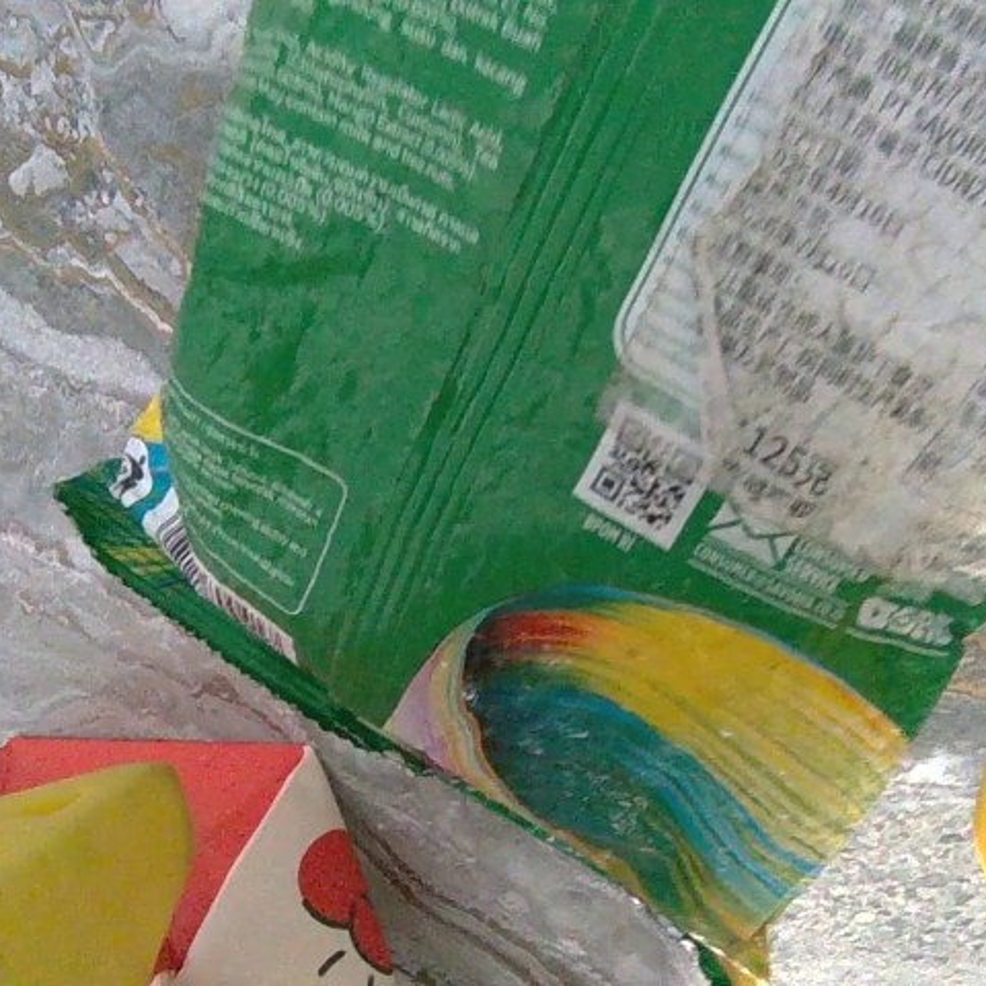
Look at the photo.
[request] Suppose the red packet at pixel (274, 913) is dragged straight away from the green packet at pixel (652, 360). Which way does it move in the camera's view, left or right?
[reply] left
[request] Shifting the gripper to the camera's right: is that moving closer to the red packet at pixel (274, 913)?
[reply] no
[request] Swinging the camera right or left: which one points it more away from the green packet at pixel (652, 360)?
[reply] left
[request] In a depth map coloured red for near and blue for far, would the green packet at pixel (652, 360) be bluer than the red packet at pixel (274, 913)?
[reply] no
